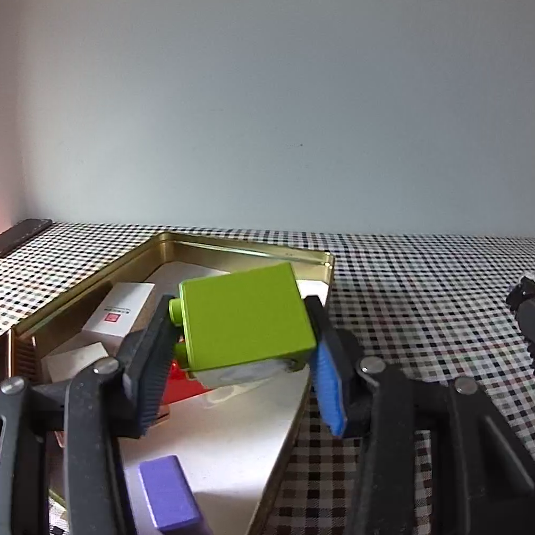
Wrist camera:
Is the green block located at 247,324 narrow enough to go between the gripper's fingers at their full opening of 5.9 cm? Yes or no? Yes.
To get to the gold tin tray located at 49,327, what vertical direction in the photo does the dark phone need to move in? Down.
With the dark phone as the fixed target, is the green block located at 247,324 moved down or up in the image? Up.
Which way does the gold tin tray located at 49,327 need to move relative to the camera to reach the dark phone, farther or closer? Farther.
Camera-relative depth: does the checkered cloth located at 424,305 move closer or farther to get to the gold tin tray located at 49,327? Closer.
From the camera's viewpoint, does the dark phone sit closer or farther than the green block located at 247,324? Farther.
